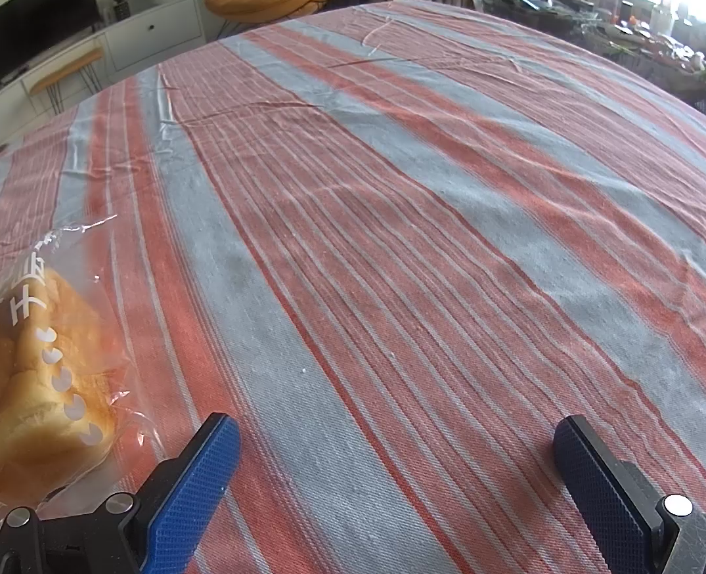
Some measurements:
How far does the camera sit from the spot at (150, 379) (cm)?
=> Its depth is about 13.2 centimeters.
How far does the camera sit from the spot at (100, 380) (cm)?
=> Its depth is about 12.7 centimeters.
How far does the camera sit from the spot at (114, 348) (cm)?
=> Its depth is about 14.2 centimeters.
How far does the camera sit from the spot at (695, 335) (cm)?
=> Its depth is about 11.8 centimeters.
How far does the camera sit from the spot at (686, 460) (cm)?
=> Its depth is about 9.0 centimeters.
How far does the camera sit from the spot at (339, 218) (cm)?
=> Its depth is about 17.5 centimeters.
